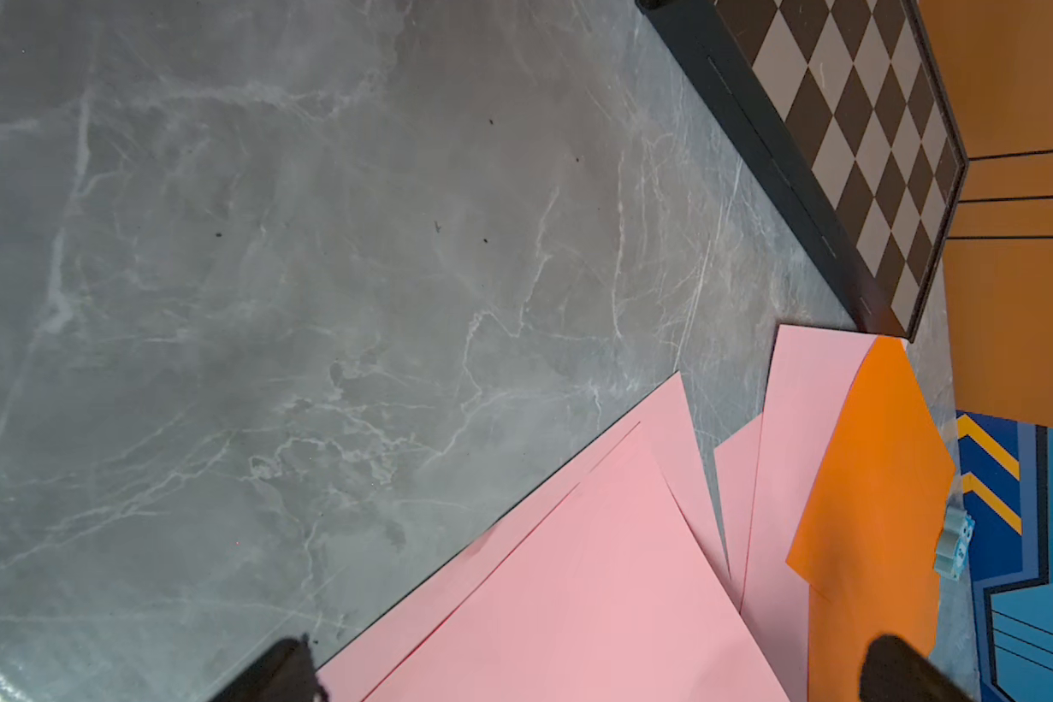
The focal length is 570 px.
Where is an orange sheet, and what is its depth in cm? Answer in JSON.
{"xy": [870, 525], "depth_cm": 51.2}
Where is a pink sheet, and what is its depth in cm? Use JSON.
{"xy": [380, 649], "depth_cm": 22.3}
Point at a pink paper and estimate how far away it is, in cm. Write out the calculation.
Position in the image: (819, 357)
Opposite edges: (766, 658), (826, 330)
Apparent span = √((826 - 766)² + (658 - 330)²) = 333 px
Real span ≈ 22.7 cm
Depth = focal length · real span / apparent span = 570 · 22.7 / 333 = 38.9 cm
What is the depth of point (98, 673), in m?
0.168
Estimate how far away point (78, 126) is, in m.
0.152
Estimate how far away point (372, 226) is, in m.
0.204
